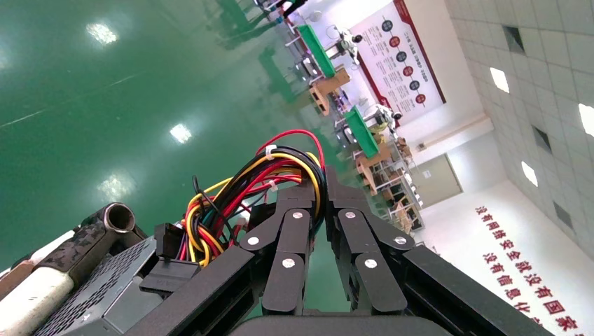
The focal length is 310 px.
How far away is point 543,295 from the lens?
4498 millimetres

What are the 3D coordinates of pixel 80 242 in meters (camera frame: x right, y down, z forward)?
(-0.164, 0.054, 0.228)

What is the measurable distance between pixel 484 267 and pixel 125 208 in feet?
19.885

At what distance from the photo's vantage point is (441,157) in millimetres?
5820

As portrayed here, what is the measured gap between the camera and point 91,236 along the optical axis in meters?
0.235

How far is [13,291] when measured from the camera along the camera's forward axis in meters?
0.196

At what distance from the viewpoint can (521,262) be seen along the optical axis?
4902 mm

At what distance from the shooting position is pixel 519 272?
482.2cm

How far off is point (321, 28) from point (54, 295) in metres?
5.109

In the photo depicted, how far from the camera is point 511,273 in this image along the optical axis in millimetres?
4875

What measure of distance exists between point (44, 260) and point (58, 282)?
21 mm

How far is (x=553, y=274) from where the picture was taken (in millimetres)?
4605

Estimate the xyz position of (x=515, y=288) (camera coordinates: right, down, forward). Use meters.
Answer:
(3.381, 1.830, 4.711)

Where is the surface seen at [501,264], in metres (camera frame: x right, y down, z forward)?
(3.359, 1.555, 5.024)

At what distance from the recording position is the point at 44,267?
0.207 m
